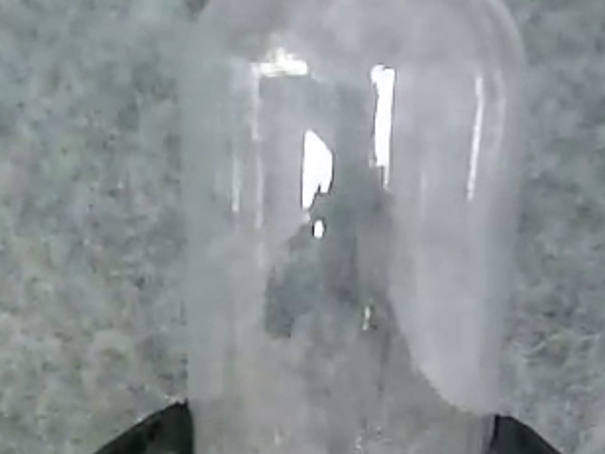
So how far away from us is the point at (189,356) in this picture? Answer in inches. 5.6
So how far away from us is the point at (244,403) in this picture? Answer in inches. 4.9
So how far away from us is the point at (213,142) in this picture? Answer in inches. 4.7
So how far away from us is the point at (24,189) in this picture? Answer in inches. 5.2
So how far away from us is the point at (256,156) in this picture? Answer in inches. 4.6
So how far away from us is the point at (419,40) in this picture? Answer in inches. 4.5
